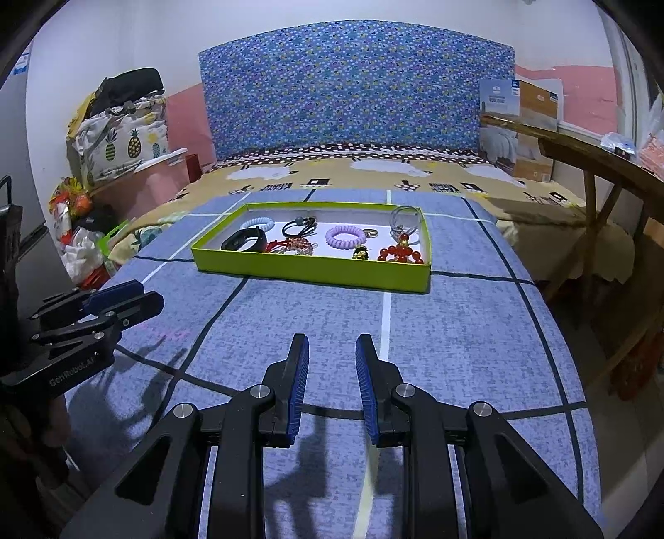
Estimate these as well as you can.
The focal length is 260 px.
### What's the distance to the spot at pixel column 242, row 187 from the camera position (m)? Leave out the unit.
0.851

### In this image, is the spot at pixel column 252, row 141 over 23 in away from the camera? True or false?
true

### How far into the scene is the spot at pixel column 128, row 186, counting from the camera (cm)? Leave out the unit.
85.5

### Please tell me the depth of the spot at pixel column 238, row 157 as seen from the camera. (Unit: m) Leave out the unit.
1.396

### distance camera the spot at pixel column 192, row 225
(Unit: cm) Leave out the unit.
43.3

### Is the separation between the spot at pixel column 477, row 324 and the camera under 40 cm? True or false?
true

